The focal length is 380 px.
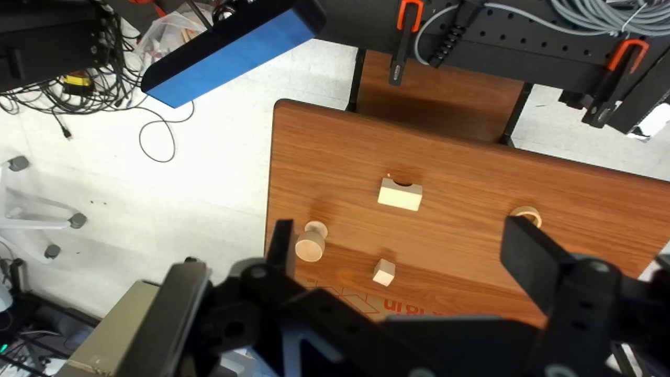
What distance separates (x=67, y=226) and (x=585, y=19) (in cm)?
235.0

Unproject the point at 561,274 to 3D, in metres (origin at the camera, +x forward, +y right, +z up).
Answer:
(0.121, 0.071, -0.027)

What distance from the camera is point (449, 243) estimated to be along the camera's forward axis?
636mm

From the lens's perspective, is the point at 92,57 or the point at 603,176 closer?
the point at 603,176

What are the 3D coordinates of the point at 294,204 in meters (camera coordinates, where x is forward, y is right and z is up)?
(0.665, -0.071, -0.027)

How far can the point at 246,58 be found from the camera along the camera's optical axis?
300 millimetres

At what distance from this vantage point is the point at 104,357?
1.73m

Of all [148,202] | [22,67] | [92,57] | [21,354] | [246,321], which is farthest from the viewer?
[21,354]

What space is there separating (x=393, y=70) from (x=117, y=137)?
154.1 centimetres

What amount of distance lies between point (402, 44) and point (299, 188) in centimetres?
27.7

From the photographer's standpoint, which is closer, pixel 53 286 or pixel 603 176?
pixel 603 176

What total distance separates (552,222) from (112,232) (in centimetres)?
211.6

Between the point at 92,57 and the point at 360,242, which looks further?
the point at 92,57

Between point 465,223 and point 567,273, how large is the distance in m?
0.51

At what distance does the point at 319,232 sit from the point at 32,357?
278.4 centimetres

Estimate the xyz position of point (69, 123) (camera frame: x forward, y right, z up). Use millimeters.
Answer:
(1703, -1177, 290)

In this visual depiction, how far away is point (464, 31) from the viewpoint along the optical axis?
48.8cm

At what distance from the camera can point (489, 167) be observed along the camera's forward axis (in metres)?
0.55

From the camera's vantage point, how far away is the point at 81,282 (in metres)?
2.38

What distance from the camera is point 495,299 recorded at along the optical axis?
26.63 inches

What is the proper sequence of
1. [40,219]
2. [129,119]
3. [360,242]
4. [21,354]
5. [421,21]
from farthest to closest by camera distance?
[21,354]
[40,219]
[129,119]
[360,242]
[421,21]

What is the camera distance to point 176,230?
1.91m

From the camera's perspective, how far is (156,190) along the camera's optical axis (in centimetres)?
179.7
